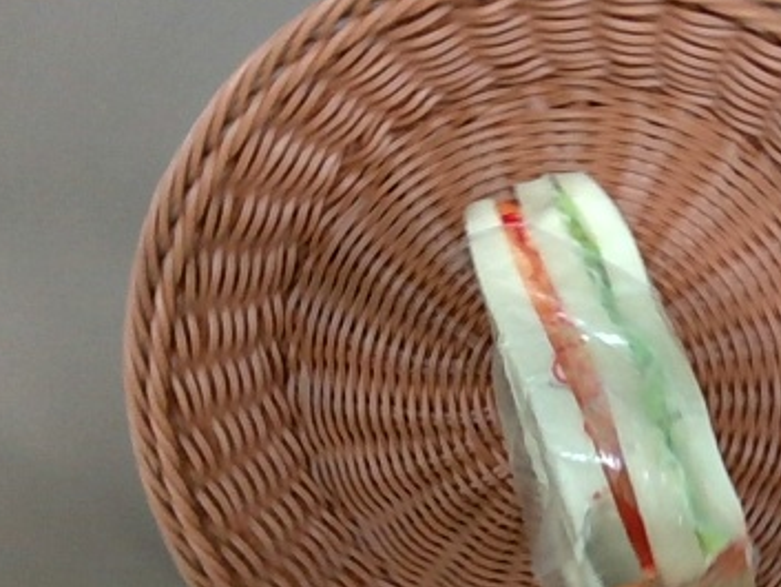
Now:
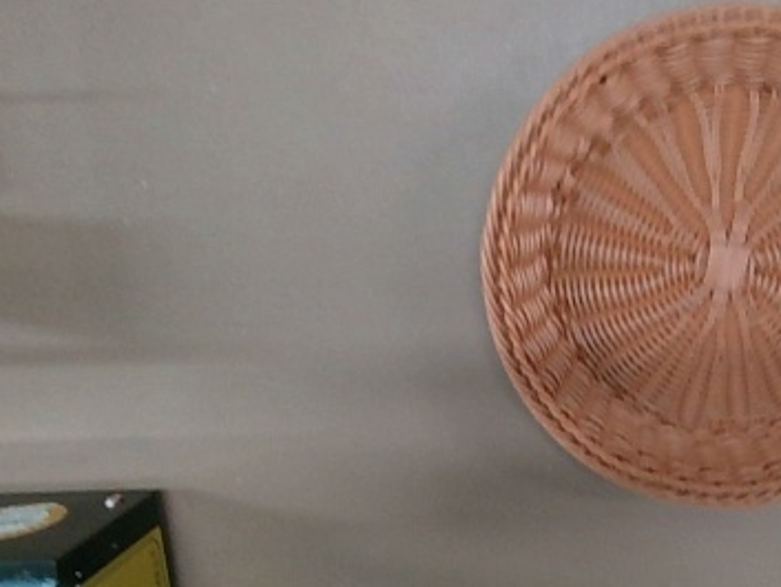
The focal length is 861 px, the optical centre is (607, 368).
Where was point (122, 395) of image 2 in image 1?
out of view
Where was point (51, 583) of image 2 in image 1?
out of view
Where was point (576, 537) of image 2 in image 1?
out of view
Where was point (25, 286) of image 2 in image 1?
out of view
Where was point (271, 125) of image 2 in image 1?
out of view
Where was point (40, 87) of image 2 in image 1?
out of view
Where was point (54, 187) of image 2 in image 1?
out of view
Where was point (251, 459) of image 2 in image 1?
out of view
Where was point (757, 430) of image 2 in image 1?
out of view
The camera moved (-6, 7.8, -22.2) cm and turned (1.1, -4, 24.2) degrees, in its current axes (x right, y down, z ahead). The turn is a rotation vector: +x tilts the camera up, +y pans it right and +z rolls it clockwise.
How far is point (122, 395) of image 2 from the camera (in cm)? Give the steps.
Same point in image 1: out of view, so can't triangulate
Estimated depth ≈ 57.9 cm
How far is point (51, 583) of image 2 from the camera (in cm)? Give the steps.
Same point in image 1: out of view, so can't triangulate
Estimated depth ≈ 47.2 cm
